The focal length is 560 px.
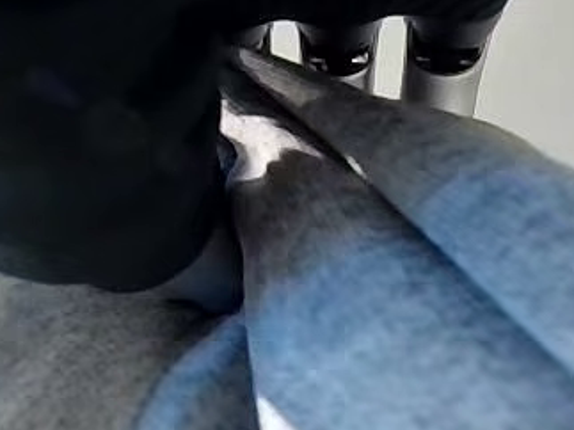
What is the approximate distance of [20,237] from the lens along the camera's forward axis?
71mm

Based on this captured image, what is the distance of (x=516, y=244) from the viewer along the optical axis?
70mm

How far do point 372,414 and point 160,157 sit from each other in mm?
42

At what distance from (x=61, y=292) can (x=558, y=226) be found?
0.07 metres

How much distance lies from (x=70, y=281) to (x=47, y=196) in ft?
0.06

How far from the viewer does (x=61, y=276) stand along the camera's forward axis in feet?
0.26

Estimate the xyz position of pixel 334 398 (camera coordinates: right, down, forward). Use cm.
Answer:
(0.6, 2.4, 7.3)

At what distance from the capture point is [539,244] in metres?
0.07

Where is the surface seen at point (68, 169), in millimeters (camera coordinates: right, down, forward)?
(-25, -5, 65)

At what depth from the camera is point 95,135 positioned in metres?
0.06

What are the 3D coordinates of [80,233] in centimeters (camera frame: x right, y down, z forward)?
(-2.6, 0.2, 7.2)

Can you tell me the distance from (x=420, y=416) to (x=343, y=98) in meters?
0.05

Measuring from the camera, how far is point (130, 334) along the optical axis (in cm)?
8.3

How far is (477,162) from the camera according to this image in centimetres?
7.8

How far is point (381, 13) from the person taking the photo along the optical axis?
85 millimetres

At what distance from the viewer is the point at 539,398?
62mm
